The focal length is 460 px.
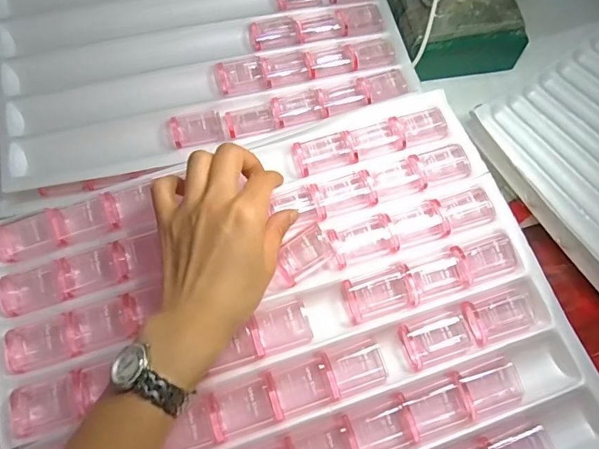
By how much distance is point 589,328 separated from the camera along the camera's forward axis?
412 mm

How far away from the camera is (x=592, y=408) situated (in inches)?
12.38

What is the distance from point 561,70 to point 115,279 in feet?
1.518

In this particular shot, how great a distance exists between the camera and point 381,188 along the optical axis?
0.364 meters

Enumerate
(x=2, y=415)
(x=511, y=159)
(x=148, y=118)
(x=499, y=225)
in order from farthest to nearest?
(x=148, y=118) → (x=511, y=159) → (x=499, y=225) → (x=2, y=415)

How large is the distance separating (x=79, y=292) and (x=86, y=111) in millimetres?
228

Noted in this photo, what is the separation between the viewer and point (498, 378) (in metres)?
0.312

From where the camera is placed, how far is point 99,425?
0.241 m

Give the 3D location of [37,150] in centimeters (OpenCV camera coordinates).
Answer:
(-24.9, -7.0, 43.3)

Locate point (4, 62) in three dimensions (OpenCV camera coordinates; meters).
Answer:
(-0.283, -0.156, 0.437)

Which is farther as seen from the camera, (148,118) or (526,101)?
(148,118)

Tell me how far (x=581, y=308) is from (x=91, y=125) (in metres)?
0.513

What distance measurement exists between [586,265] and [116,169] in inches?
18.28

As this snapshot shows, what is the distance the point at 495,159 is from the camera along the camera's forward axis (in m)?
0.413

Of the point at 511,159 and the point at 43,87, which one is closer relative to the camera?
the point at 511,159

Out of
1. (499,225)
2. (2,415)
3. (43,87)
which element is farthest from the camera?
(43,87)

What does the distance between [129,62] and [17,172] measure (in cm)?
18.1

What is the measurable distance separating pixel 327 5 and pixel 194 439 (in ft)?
1.374

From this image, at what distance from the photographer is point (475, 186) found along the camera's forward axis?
1.195ft

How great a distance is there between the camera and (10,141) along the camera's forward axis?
414mm

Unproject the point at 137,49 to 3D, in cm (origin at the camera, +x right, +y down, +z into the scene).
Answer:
(-18.5, -20.0, 51.7)

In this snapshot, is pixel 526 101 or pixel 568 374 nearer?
pixel 568 374

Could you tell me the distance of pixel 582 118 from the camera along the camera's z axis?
43.5cm
